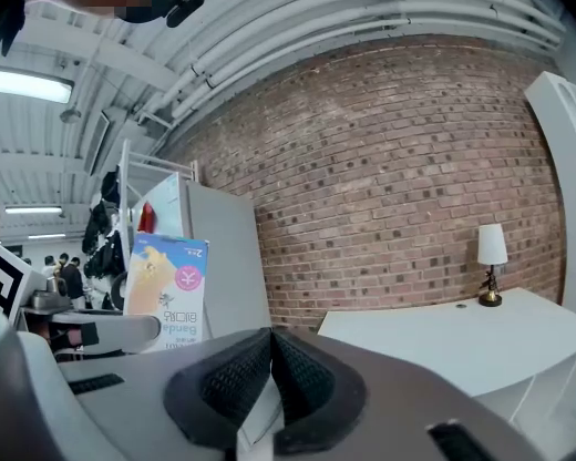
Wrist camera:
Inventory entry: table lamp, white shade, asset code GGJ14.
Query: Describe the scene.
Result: A wide-angle view shows an indoor space with a brick wall, white ceiling pipes and a white table with a small lamp on it. A colourful printed carton stands out on the left, in front of a tall pale panel. Dark gripper parts fill the bottom of the view, and people can be seen far off at the left.
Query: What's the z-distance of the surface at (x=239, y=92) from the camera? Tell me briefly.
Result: Its depth is about 120.1cm.
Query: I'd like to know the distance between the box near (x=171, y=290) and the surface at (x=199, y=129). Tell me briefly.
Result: approx 178.5cm
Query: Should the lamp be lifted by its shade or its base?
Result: Base
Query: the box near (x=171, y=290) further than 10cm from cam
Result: Yes.
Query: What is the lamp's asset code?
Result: The lamp's asset code is GGJ14.
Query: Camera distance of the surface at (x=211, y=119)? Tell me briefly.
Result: 132.3cm from the camera.
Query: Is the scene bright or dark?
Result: Bright
